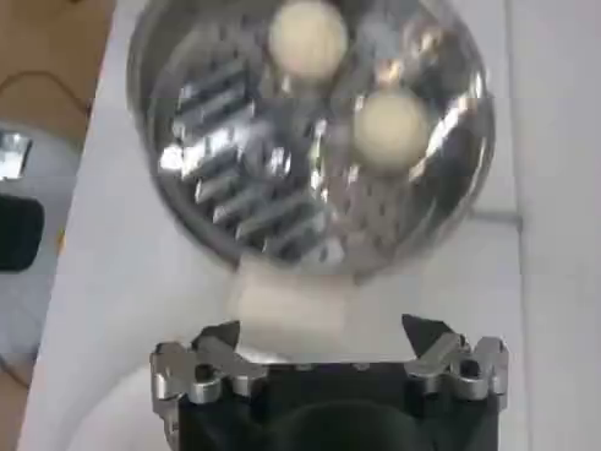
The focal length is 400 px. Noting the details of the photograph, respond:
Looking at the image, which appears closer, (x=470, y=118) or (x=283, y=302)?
(x=283, y=302)

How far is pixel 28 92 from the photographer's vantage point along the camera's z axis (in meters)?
1.225

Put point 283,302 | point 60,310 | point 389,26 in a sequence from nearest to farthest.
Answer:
point 283,302 → point 389,26 → point 60,310

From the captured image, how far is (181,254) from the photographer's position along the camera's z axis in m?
0.481

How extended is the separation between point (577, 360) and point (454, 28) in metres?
0.398

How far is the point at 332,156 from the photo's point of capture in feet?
1.250

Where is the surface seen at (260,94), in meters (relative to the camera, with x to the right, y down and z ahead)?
(-0.038, -0.123, 0.380)

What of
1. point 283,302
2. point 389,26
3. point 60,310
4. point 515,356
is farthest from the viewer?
point 515,356

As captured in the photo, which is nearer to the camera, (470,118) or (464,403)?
(464,403)

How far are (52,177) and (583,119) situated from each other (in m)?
1.071

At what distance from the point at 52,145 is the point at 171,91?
818 millimetres

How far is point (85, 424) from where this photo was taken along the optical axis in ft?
1.292

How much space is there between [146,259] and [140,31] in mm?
262

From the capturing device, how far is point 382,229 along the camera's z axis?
0.374 meters

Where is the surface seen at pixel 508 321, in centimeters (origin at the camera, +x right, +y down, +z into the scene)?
(27.9, 12.9, 52.8)

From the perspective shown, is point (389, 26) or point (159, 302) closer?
point (389, 26)

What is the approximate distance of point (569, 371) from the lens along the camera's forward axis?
1.539ft

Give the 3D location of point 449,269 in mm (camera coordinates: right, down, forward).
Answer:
(201, 58, 534)

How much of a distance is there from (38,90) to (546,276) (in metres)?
1.425

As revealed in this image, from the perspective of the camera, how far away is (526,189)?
1.902 ft

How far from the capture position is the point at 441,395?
0.123 meters

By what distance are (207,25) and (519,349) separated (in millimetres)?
539

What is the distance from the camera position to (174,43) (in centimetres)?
35.9
